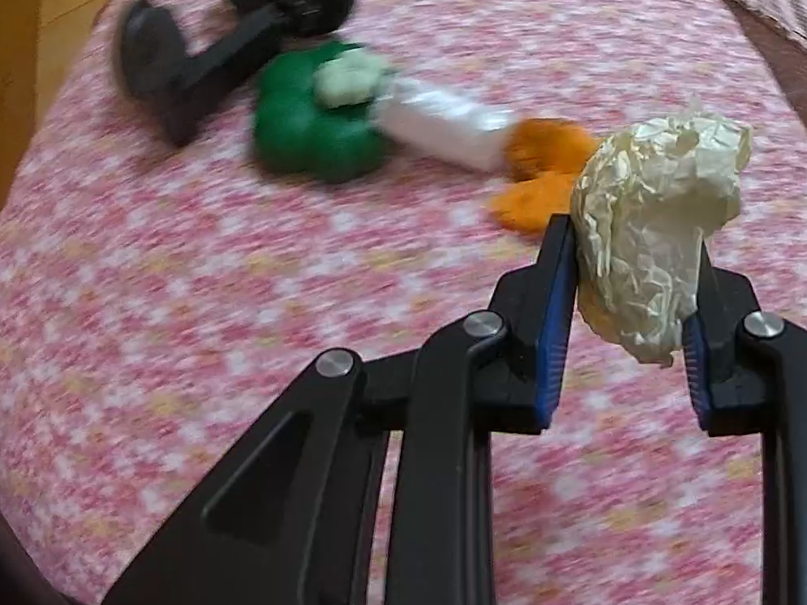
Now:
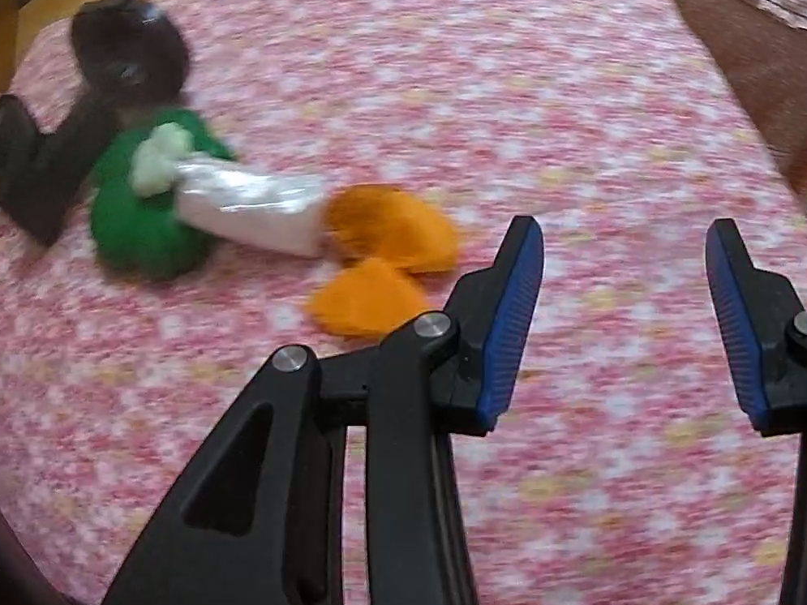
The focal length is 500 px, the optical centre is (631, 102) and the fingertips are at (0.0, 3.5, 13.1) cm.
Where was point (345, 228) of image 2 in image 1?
[524, 149]
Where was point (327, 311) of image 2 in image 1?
[511, 209]
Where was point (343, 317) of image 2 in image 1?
[527, 214]
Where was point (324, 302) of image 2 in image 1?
[507, 203]
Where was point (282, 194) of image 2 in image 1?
[482, 115]
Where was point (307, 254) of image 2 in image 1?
[484, 168]
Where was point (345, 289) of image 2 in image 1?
[528, 194]
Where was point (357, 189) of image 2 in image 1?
[538, 120]
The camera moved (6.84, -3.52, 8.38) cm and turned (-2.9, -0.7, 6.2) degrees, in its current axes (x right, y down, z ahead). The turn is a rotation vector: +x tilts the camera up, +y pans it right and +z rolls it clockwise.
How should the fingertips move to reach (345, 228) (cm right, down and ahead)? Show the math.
In image 1: (524, 149)
Lens distortion: too large to triangulate
Depth by eye ≈ 17.8 cm
Right of the camera ≈ -11.9 cm
Down from the camera ≈ 5.2 cm
From the fingertips = (right, down, depth) − fingertips = (-11.9, 5.2, 17.8) − (0.0, 3.5, 13.1) = (-11.9, 1.7, 4.7) cm
Would the fingertips close on that exact spot? no
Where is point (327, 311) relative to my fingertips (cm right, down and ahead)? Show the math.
In image 1: (511, 209)
Lens distortion: too large to triangulate
Depth by eye ≈ 15.7 cm
Right of the camera ≈ -11.9 cm
Down from the camera ≈ 8.2 cm
From the fingertips = (right, down, depth) − fingertips = (-11.9, 8.2, 15.7) − (0.0, 3.5, 13.1) = (-11.9, 4.7, 2.6) cm
Would the fingertips close on that exact spot? no
